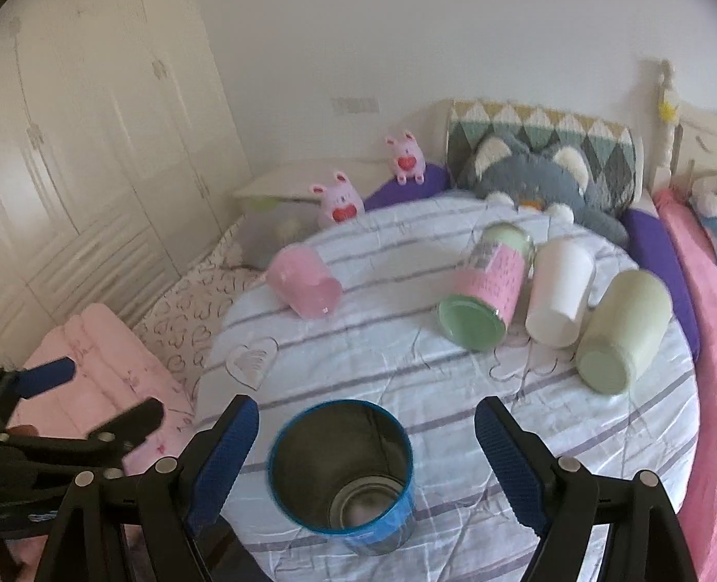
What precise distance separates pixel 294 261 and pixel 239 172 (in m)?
1.889

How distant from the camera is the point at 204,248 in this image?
186.1 cm

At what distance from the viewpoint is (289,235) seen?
1.146m

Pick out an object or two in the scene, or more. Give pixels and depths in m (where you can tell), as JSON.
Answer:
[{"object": "white cup", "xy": [560, 299], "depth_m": 0.231}, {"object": "blue cup", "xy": [343, 472]}, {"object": "pink cup", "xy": [305, 287], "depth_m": 0.318}, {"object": "green-lidded jar", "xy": [485, 293], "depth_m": 0.243}, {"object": "pale green cup", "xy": [622, 332], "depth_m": 0.181}]

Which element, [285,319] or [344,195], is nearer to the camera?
[285,319]

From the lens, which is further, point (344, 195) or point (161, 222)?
point (161, 222)

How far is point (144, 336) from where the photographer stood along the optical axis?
110.6 cm

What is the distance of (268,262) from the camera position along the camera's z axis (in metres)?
1.200

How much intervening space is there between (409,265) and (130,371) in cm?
77.9

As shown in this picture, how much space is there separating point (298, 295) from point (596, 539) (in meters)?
0.341

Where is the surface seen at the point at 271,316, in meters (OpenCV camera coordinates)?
(-0.101, 0.028, 0.360)

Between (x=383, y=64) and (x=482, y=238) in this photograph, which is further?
(x=383, y=64)

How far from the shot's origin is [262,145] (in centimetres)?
176.9

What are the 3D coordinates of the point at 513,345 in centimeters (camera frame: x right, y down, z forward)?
(14.2, 4.8, 26.6)

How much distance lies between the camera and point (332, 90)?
129.4 cm

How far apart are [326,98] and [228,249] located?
858 mm

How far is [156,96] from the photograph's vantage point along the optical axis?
49.37 inches

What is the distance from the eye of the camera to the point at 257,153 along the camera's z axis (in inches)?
72.20
